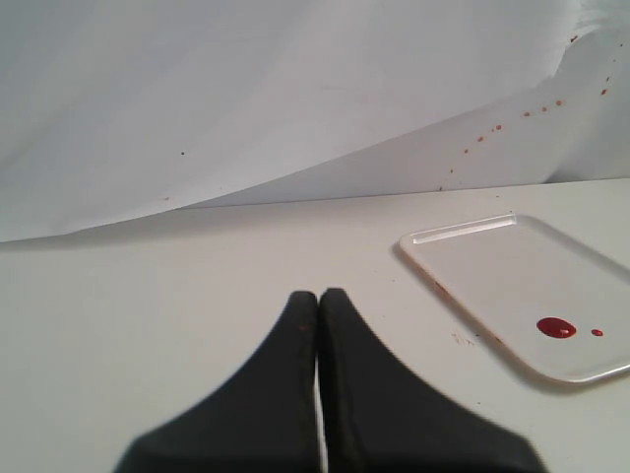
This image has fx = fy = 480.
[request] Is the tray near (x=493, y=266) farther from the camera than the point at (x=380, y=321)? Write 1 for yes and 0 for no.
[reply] 1
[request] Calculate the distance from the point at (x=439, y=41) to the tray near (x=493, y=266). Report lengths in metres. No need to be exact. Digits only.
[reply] 0.27
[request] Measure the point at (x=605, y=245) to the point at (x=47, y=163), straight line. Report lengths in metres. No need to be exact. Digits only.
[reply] 0.68
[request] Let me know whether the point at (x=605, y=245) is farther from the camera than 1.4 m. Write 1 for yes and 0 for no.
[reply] 0
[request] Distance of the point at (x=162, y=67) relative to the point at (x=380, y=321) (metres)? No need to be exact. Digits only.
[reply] 0.38
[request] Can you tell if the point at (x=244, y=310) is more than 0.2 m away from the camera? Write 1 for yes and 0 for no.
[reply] 1
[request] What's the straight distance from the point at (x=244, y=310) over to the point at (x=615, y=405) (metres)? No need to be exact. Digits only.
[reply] 0.31
